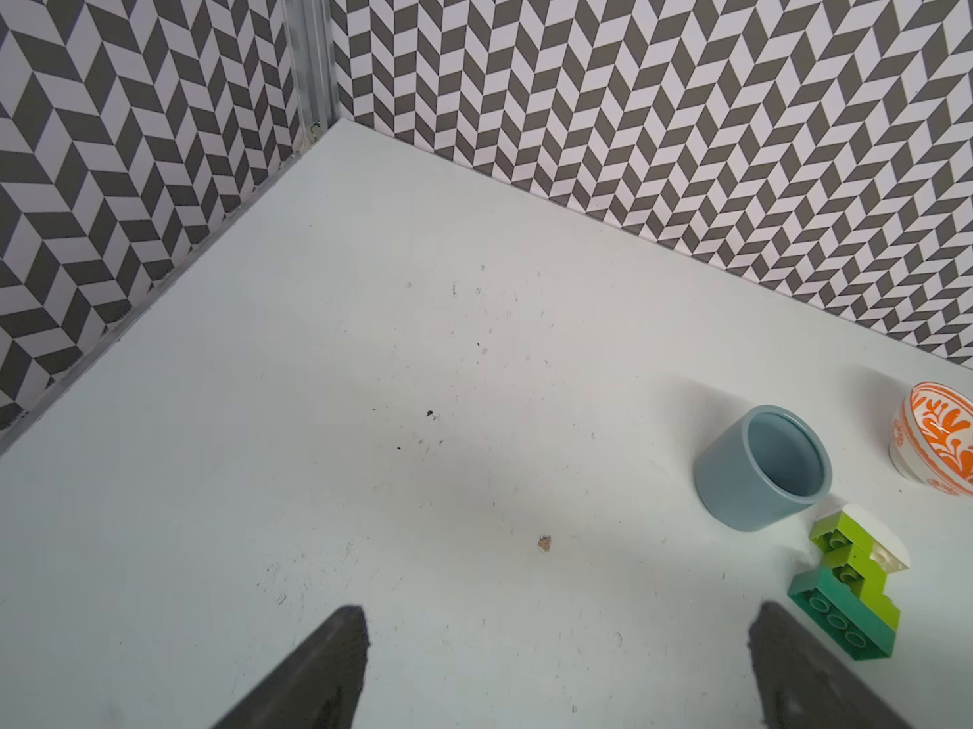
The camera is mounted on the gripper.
Measured against the claw, the grey-blue cup located at <755, 492> lies right.
Projected onto the approach axis, the distance from the fingertips to the grey-blue cup located at <755, 492> comes to 19 cm.
